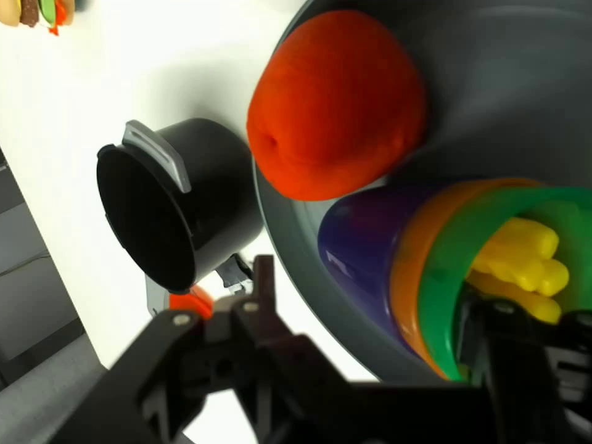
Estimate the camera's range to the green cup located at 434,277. 15.5 cm
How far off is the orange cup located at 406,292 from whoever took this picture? 16.6 cm
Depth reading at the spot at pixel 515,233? 17.3 cm
